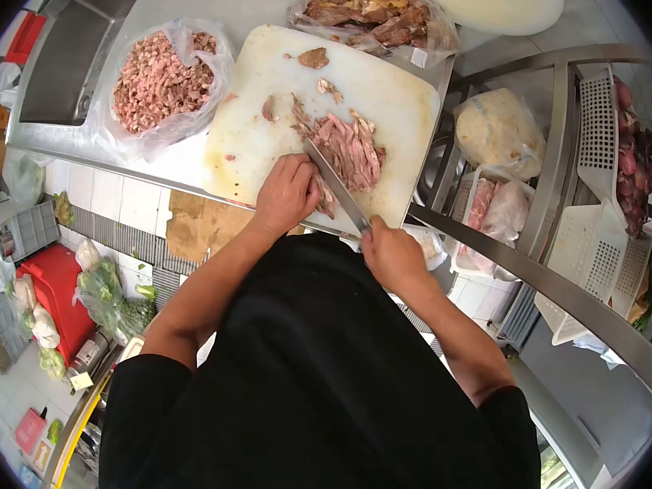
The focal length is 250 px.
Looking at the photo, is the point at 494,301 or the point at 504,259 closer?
the point at 504,259

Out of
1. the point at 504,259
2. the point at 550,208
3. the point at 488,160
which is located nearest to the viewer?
the point at 550,208

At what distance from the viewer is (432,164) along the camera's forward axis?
916 millimetres

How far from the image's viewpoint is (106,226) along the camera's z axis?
1.231m

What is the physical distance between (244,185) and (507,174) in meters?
0.642

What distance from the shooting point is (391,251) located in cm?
33.1

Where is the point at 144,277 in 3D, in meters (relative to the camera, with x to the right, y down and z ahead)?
(-1.230, 0.222, 1.363)

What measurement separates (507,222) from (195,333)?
0.704 meters

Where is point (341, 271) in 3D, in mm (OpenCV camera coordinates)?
(26, 46, 417)

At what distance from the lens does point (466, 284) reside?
1.714m

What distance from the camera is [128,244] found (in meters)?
1.308

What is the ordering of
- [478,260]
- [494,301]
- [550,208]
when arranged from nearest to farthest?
[550,208]
[478,260]
[494,301]

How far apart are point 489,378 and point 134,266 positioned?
6.257ft

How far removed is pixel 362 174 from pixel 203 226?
116.7cm

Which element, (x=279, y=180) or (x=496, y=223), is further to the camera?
(x=496, y=223)

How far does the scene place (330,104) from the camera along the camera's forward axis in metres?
0.399

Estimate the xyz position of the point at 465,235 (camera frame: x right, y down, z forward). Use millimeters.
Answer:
(310, -20, 495)

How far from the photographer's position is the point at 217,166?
398 millimetres

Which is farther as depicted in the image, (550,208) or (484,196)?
(484,196)

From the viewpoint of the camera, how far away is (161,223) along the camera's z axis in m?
1.266

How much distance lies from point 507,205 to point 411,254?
40.8cm

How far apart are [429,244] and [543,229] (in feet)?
3.608

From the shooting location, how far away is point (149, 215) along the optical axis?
4.108 feet
